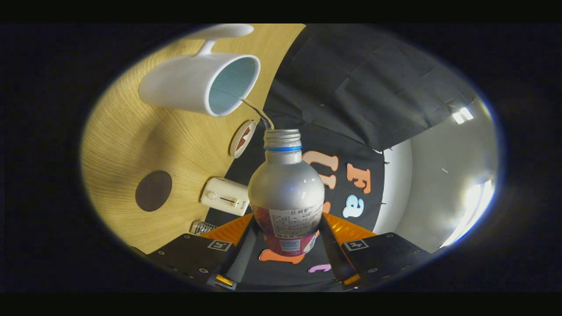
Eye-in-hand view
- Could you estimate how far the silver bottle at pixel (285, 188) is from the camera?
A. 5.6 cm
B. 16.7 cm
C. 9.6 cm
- C.
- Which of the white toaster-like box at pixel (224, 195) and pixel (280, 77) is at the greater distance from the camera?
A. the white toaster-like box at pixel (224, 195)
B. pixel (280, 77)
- B.
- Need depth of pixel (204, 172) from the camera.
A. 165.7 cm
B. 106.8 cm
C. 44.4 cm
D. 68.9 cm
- C.
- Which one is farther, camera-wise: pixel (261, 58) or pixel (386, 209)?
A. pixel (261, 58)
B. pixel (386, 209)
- B.
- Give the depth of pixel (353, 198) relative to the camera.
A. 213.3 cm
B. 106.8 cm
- B.
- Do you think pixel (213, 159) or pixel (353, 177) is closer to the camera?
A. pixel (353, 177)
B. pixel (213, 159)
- B.
